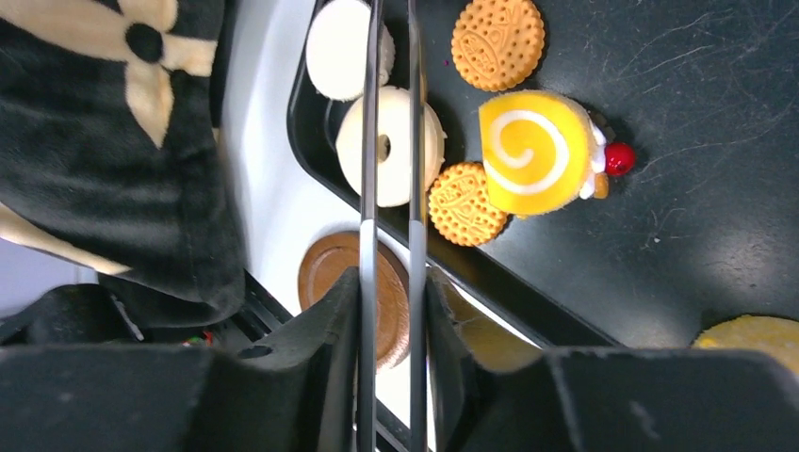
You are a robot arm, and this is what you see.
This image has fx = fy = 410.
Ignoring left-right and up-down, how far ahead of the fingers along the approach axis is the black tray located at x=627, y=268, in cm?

approx. 3.0 cm

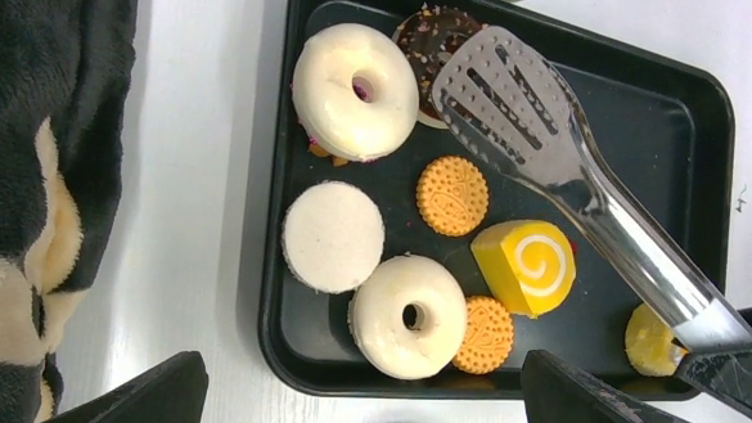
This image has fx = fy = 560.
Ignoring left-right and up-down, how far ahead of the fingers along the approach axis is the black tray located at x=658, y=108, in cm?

approx. 28.8 cm

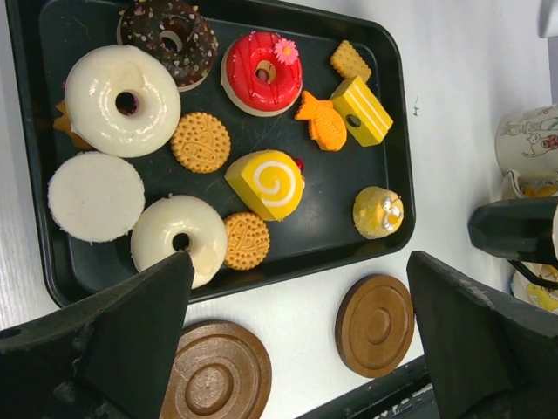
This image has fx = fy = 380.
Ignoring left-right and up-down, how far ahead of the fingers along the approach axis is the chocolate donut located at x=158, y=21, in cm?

approx. 18.9 cm

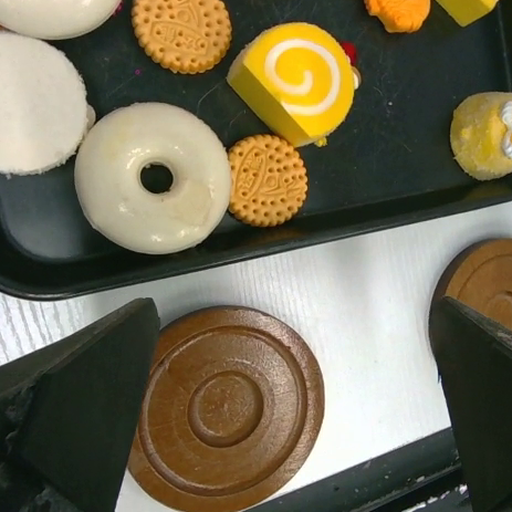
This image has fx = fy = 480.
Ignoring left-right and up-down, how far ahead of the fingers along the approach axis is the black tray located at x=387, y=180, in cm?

approx. 13.5 cm

